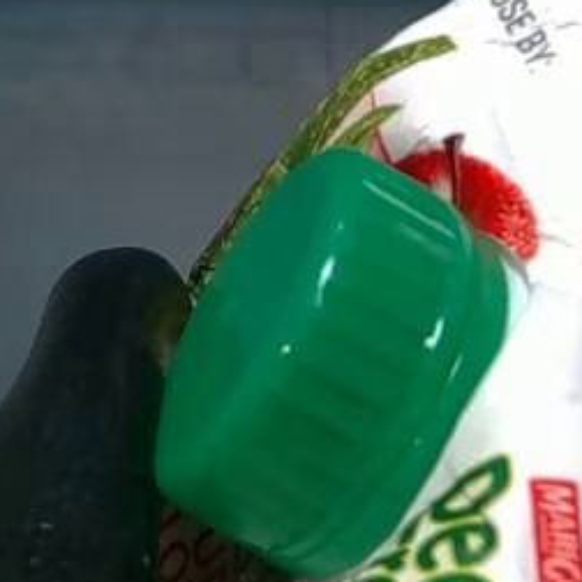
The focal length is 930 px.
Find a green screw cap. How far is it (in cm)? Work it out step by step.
Position in the image: (345, 333)
Endpoints: (226, 535), (429, 191)
Span in pixels = sqrt((429 - 226)**2 + (535 - 191)**2) = 399 px
Real span ~ 2.8 cm
Depth = focal length * real span / span in pixels = 930 * 2.8 / 399 = 6.5 cm
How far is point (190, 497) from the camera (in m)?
0.066
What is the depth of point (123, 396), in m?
0.070
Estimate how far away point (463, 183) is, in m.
0.074
